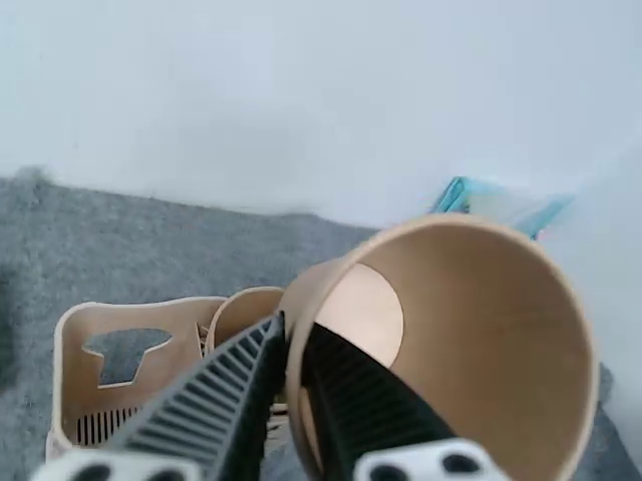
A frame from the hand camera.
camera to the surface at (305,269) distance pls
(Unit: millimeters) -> ~501 millimeters
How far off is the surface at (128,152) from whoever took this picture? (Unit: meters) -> ~0.454 meters
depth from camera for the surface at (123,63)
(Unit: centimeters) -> ~38.8 centimeters
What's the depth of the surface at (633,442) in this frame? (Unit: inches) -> ~23.1 inches
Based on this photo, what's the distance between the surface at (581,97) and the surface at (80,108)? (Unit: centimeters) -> ~54.1 centimeters
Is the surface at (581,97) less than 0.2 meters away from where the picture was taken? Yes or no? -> No
